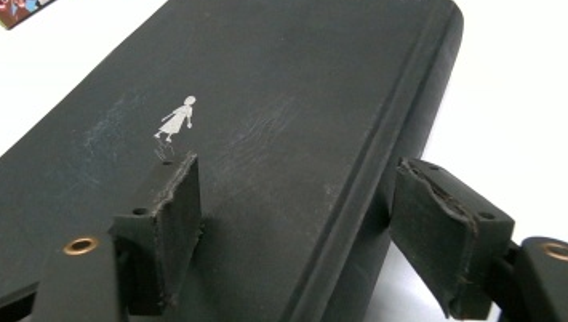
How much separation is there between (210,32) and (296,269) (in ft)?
0.411

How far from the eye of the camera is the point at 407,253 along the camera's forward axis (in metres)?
0.090

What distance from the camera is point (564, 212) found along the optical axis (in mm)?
130

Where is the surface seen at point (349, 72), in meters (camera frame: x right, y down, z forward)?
(0.025, -0.034, 0.136)

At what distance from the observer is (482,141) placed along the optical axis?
154mm

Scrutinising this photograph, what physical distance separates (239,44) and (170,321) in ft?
0.399

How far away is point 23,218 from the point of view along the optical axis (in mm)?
120

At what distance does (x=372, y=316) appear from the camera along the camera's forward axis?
0.117 meters

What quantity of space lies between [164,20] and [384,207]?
0.501ft

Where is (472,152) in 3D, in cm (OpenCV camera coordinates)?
(8.0, -0.3, 15.1)

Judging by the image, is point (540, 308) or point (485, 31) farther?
point (485, 31)

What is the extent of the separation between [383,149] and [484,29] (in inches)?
5.36

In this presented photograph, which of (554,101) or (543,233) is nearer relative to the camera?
(543,233)

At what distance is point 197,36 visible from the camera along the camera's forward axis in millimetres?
169

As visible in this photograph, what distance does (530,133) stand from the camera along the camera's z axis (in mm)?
153

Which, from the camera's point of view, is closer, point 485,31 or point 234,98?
point 234,98

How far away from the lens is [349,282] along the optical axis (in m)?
0.098

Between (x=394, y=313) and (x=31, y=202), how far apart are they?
0.135m

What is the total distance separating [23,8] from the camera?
29.7 centimetres

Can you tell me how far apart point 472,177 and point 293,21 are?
10.3cm

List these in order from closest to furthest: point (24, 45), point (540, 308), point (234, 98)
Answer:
point (540, 308), point (234, 98), point (24, 45)

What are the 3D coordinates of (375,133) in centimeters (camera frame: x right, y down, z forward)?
(3.0, -0.9, 11.7)

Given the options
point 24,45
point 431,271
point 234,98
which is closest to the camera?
point 431,271
